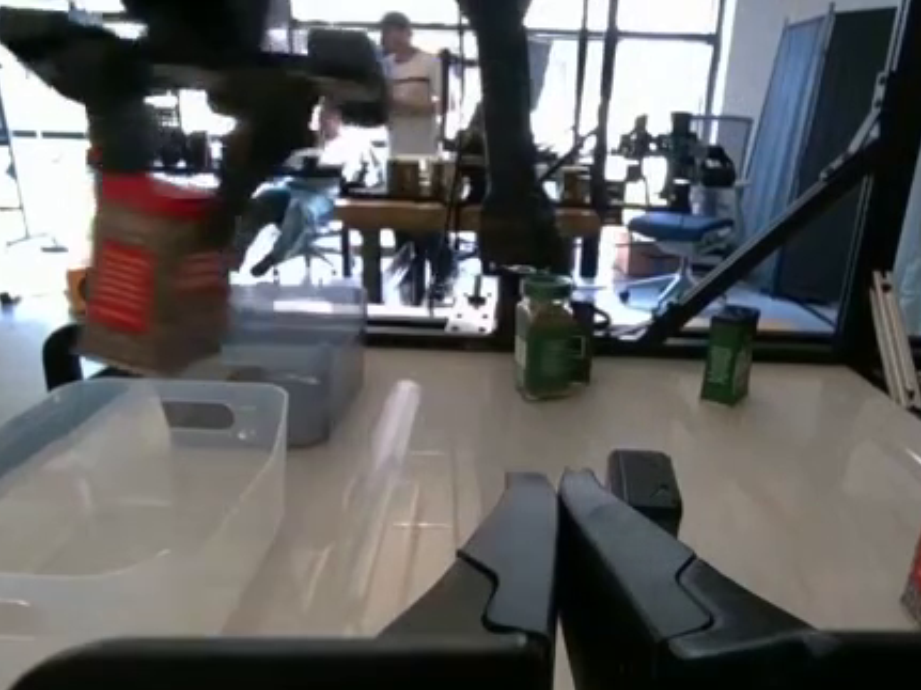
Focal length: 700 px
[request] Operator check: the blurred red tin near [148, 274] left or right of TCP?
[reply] left
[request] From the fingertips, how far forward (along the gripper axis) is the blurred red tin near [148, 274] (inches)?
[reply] 7.6
